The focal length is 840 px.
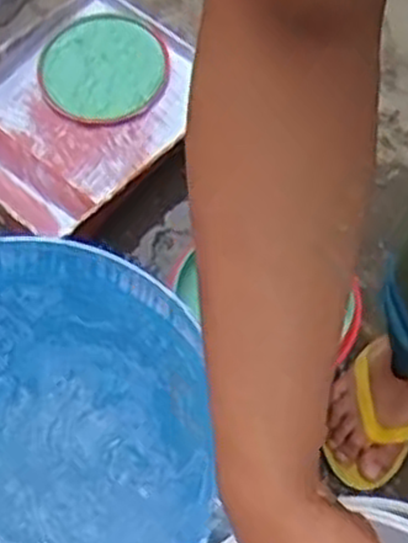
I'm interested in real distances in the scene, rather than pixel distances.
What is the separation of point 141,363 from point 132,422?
0.049m

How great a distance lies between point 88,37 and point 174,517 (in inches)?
31.42

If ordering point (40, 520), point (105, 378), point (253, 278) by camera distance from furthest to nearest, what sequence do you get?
point (105, 378)
point (40, 520)
point (253, 278)

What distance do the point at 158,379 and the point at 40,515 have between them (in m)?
0.140

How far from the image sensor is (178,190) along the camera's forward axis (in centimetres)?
115.4

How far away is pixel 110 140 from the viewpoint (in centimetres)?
110.6

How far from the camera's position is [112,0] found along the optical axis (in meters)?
1.187

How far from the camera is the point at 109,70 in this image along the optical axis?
3.740 ft

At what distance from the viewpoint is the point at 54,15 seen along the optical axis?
1185mm

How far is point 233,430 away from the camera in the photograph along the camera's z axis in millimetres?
391

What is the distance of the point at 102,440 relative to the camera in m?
0.647

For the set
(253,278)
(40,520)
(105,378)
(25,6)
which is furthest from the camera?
(25,6)

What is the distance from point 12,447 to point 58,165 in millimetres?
540

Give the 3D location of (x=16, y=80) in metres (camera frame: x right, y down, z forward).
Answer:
(-0.259, -0.264, 1.149)

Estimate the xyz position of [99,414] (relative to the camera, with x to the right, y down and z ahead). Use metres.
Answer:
(-0.083, 0.114, 0.657)

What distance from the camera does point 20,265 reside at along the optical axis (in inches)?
25.90

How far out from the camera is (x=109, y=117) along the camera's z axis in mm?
1120

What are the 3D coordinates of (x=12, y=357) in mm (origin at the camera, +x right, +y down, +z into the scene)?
(-156, 71, 672)

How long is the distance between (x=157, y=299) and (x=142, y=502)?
15.3 centimetres

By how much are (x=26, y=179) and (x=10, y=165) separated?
2.7 centimetres

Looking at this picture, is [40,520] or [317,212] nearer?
[317,212]

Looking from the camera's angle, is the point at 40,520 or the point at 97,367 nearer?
the point at 40,520

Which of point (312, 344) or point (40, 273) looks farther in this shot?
point (40, 273)
